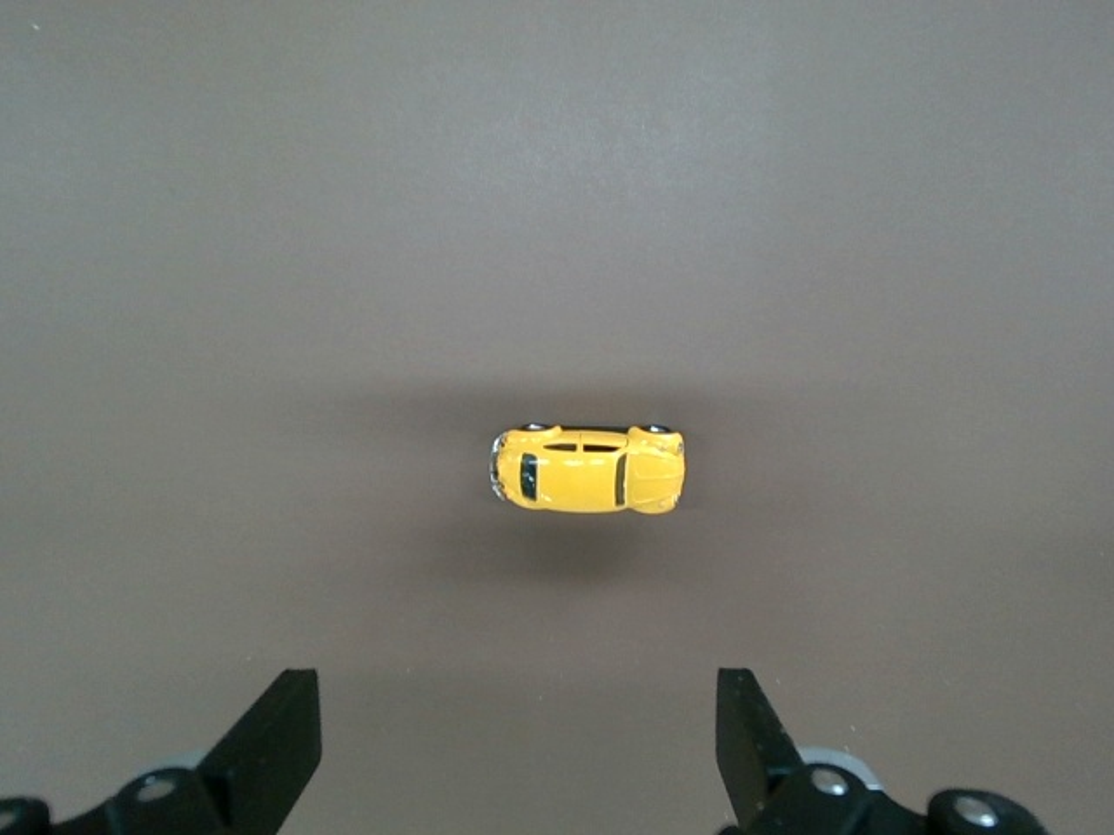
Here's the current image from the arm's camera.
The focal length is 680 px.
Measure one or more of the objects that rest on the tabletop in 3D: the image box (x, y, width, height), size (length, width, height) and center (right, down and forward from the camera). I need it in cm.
- yellow toy car: [491, 423, 195, 92], [10.6, 4.6, 3.2], [1.7, 2.8, 37.9] cm

